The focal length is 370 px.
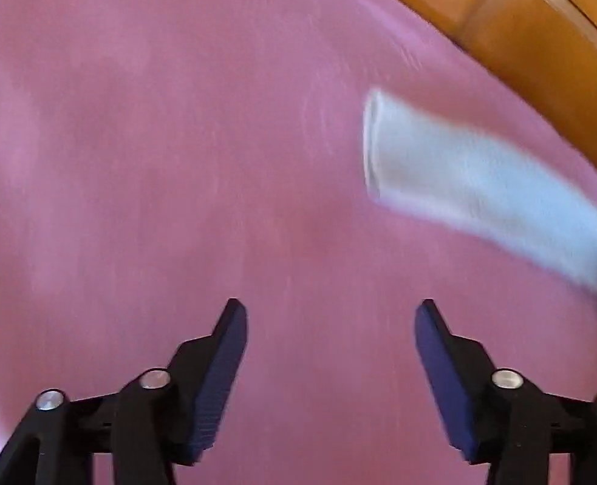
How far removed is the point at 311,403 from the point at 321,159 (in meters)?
0.12

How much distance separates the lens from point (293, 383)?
0.14 m

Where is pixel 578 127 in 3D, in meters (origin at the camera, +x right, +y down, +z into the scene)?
(0.333, -0.134, 0.340)

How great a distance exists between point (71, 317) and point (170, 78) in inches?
5.48

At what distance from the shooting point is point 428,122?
0.22 meters

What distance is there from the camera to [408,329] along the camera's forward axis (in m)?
0.17

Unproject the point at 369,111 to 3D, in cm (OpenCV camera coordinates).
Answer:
(4.4, -8.3, 22.4)

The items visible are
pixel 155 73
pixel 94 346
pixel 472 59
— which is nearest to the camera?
pixel 94 346

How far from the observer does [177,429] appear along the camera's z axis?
0.07 meters

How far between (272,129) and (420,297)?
0.392 feet

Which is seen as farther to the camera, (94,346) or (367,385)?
(367,385)

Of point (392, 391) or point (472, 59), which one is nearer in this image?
point (392, 391)

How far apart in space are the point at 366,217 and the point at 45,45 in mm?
221

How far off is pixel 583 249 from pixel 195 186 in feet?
0.92

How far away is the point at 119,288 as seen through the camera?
0.442ft

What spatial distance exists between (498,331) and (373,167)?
121 millimetres

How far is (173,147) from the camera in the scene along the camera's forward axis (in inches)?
6.75

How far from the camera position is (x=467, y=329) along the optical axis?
18.4 cm

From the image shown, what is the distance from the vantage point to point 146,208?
0.15 meters

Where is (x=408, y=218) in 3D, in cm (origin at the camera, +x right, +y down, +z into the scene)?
(6.2, -1.3, 20.4)

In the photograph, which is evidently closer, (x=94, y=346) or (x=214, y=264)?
(x=94, y=346)

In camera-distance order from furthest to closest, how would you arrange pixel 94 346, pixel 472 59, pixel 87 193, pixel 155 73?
pixel 472 59 → pixel 155 73 → pixel 87 193 → pixel 94 346

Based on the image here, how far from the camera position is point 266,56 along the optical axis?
0.23 m
